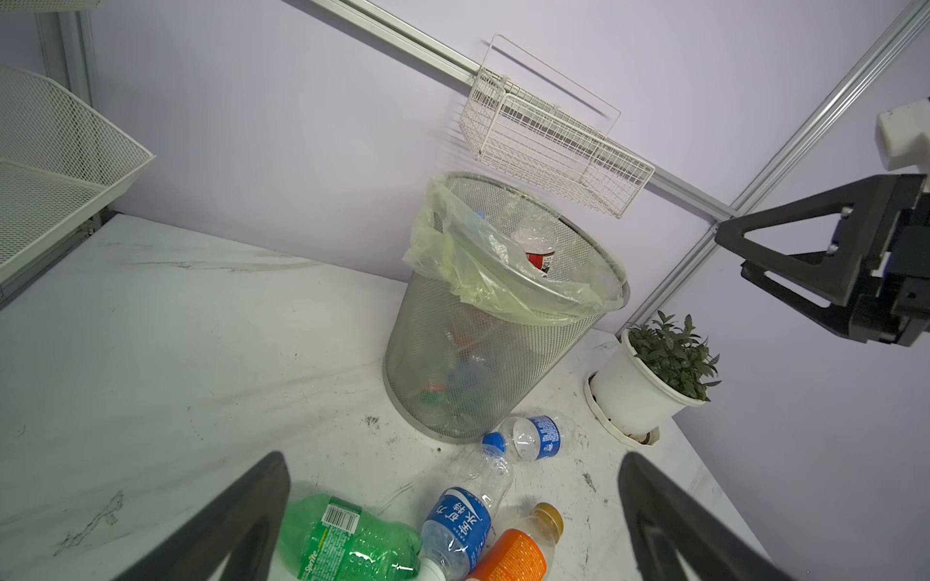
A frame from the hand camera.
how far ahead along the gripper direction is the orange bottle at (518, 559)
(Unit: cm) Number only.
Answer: 12.1
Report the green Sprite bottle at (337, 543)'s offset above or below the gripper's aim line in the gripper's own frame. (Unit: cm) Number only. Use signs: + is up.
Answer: -22.6
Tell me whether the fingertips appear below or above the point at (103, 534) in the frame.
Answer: above
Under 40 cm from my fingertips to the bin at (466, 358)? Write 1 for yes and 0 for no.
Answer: 1
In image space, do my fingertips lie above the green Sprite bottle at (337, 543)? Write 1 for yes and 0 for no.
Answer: 1
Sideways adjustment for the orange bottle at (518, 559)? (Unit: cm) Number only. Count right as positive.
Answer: 6.7
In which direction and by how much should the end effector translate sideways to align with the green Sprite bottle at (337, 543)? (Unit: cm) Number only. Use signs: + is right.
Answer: -10.1
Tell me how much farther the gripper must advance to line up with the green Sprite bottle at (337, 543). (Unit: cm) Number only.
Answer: 10.0
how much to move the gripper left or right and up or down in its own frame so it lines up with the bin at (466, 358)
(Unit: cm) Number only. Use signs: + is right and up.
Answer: [1.6, -15.0]
